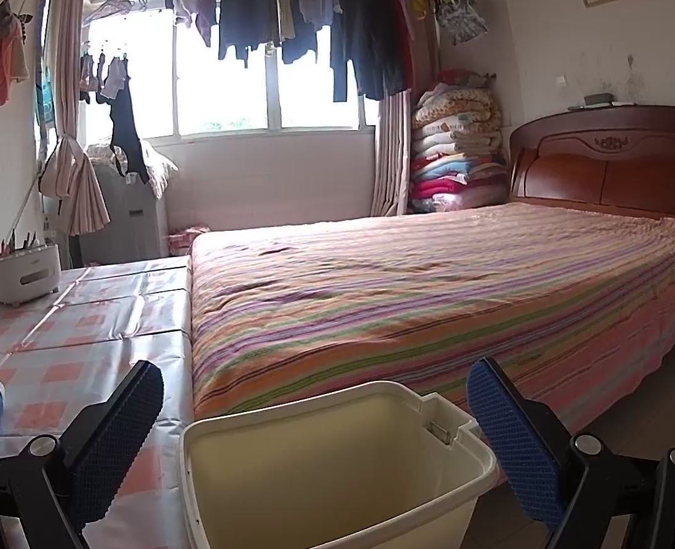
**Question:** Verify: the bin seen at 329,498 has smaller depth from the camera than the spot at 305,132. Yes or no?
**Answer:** Yes

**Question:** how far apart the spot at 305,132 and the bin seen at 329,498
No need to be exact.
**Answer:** 290 cm

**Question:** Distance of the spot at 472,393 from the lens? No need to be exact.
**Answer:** 11 cm

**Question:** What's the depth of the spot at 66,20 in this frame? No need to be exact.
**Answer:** 127 cm

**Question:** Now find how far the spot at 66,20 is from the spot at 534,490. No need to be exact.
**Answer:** 232 cm

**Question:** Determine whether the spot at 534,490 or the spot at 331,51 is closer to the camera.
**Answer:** The spot at 534,490

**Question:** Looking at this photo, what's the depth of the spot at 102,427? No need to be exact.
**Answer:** 7 cm

